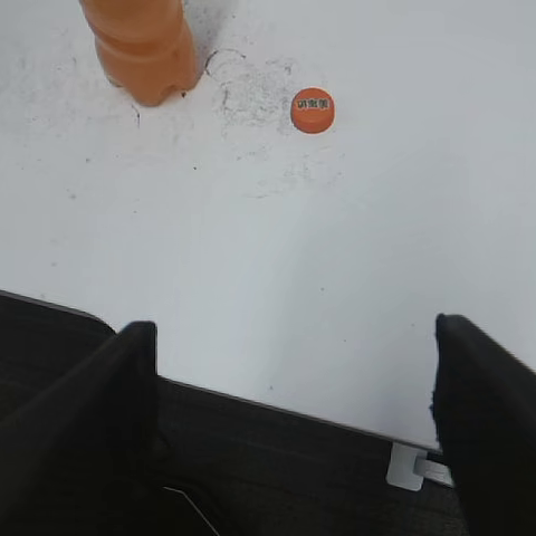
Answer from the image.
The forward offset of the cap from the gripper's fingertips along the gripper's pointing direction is 25.4 cm.
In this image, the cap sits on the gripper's right.
